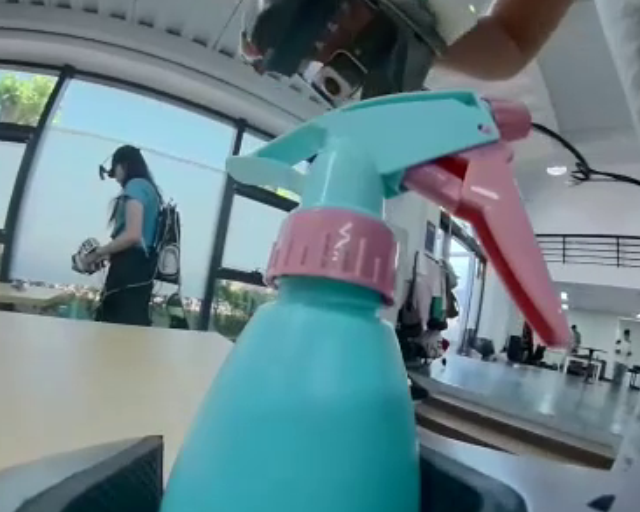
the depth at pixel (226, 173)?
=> Approximately 2453 millimetres.
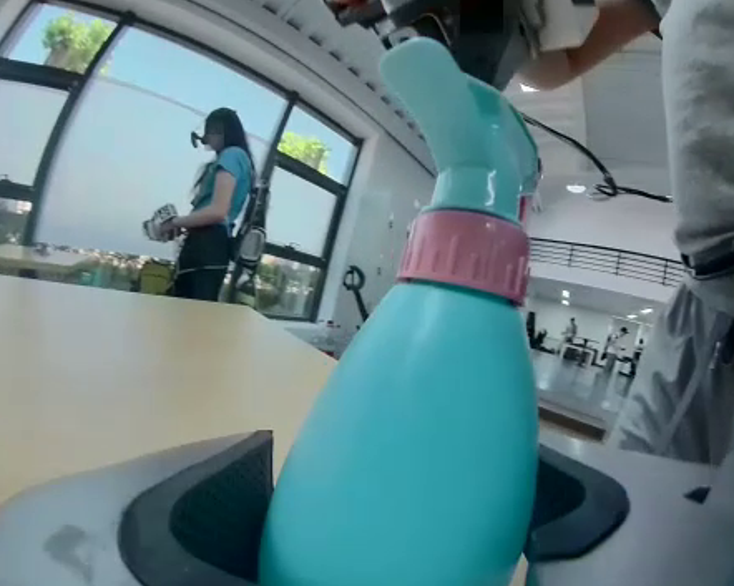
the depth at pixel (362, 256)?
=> Approximately 2424 millimetres.
